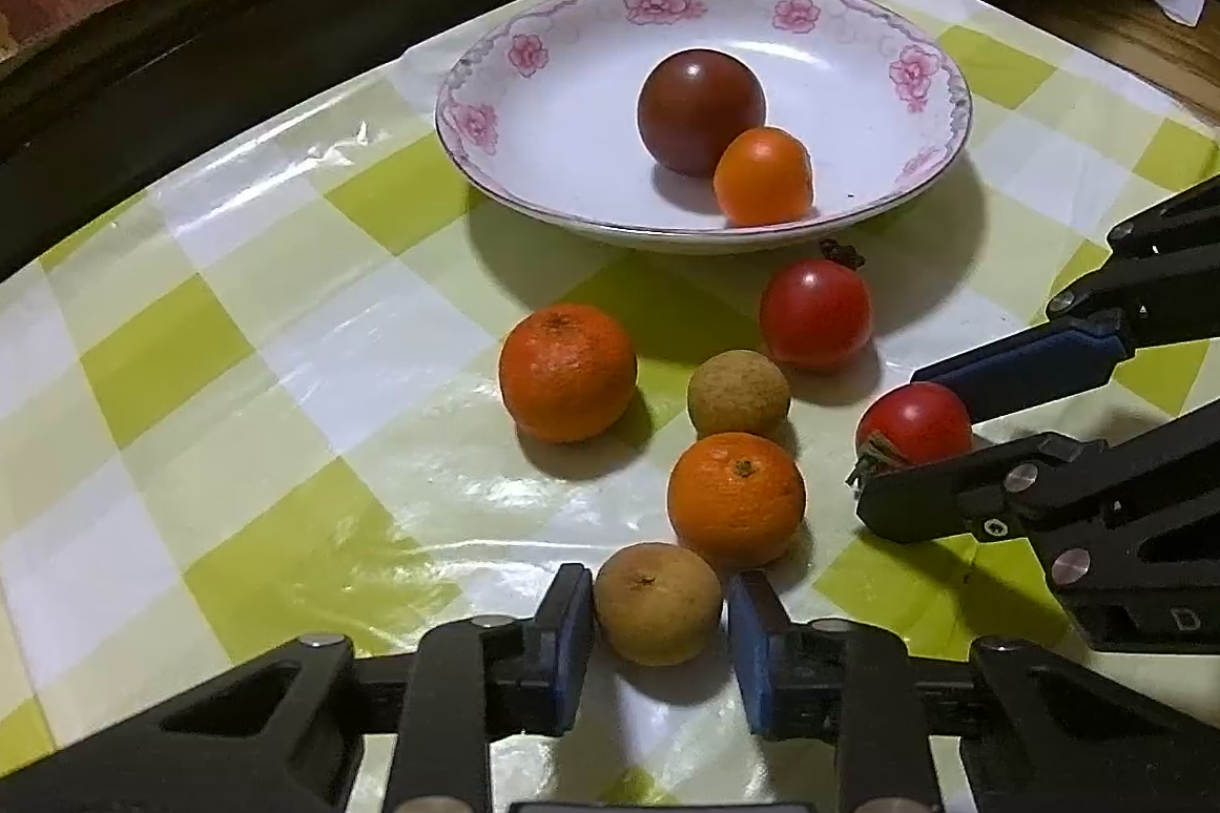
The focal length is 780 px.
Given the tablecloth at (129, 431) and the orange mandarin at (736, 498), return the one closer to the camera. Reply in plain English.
The orange mandarin sits closer.
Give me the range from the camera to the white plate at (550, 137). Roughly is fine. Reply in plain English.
It's about 27 cm away.
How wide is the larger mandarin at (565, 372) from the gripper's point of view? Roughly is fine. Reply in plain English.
That'd be about 3 cm.
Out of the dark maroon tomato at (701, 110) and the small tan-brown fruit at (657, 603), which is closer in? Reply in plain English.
That's the small tan-brown fruit.
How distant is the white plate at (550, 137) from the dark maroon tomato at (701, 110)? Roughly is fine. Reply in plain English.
I'd say 7 cm.
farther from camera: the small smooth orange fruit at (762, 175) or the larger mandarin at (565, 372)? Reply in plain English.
Farther: the small smooth orange fruit
